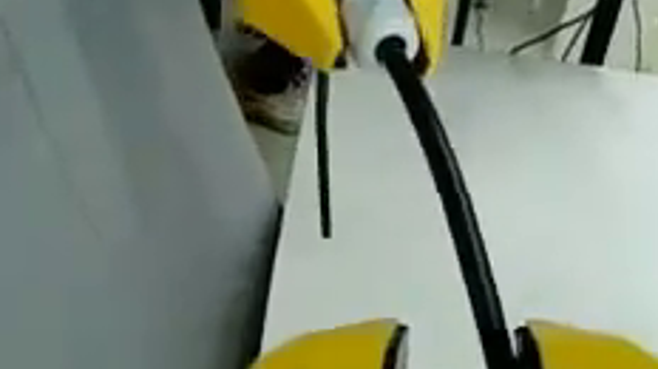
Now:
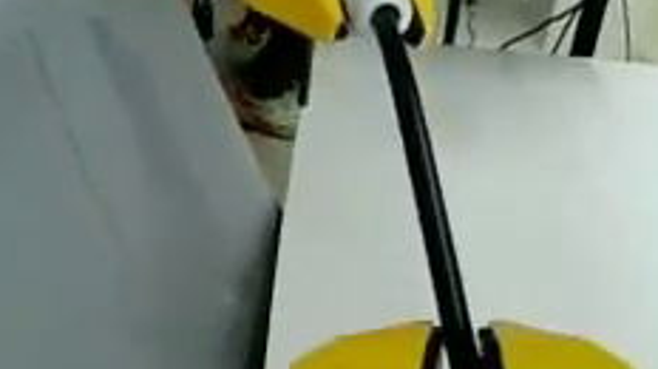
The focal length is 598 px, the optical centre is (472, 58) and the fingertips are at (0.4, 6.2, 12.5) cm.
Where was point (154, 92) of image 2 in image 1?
[157, 78]
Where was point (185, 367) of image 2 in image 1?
[178, 366]
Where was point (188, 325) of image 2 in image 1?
[184, 322]
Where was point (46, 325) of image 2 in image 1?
[32, 316]
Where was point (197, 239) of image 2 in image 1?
[196, 235]
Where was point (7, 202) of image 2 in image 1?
out of view
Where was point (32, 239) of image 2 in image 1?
[20, 226]
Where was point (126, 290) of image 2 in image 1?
[116, 284]
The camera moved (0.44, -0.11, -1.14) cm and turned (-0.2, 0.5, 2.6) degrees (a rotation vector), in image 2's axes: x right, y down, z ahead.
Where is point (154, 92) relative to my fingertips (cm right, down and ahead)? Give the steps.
Match in image 1: (157, 78)
Lens distortion: too large to triangulate
Depth ≈ 31.2 cm
Right of the camera ≈ -18.5 cm
Down from the camera ≈ 2.0 cm
Offset = (right, down, depth) - fingertips = (-18.5, 2.0, 31.2) - (0.4, 6.2, 12.5) = (-18.9, -4.2, 18.7) cm
Between the fingers? no
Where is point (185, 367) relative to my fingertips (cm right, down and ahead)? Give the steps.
Match in image 1: (178, 366)
Lens distortion: large, but it has little effect on this depth
Corrected for the turn = (178, 366) rotated by (0.2, -0.5, -2.6) degrees = (186, 378)
Disparity in y = 378 - 367 = 11 px
Pixels from centre = 378 - 58 = 320 px
Depth = (focal length × move down - pixels from centre × move ahead) / disparity = (598 × (-0.11) - 320 × (-1.14)) / 11 = (-65.78 - (-364.8)) / 11 = 299.02 / 11 = 27.2 cm
Right of the camera ≈ -15.9 cm
Down from the camera ≈ 17.2 cm
Offset = (right, down, depth) - fingertips = (-15.9, 17.2, 27.2) - (0.4, 6.2, 12.5) = (-16.3, 11.0, 14.7) cm
Between the fingers? no
